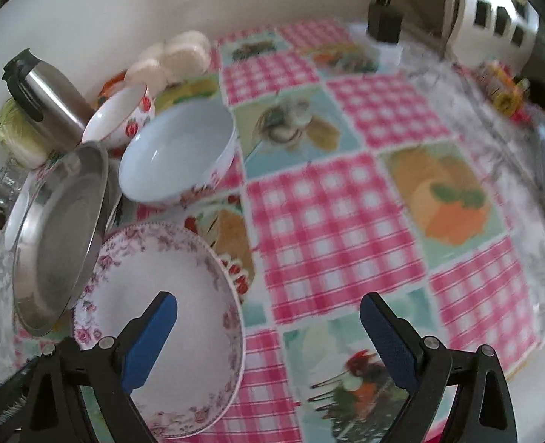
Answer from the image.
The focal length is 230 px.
Quick one: the surface at (73, 193) or the surface at (196, 339), which is farther out from the camera? surface at (73, 193)
Tell me how far into the scene the surface at (382, 397) sits, measured from the camera. (in inches) 4.6
Which lies at the greater depth: the surface at (177, 213) or the surface at (239, 68)? surface at (239, 68)
Can you tell how far the surface at (140, 296) is from the camera, in inches? 6.9
What's the range from the camera to the surface at (96, 171), in inches? 8.1
How far would I have to move to get from the surface at (177, 213) to the surface at (196, 339) in a straight line, in inches? 4.6
distance from the surface at (239, 68) to the surface at (140, 296), in inches? 13.2
Please give distance of the surface at (96, 171) from the surface at (382, 397). (in inches) 13.7
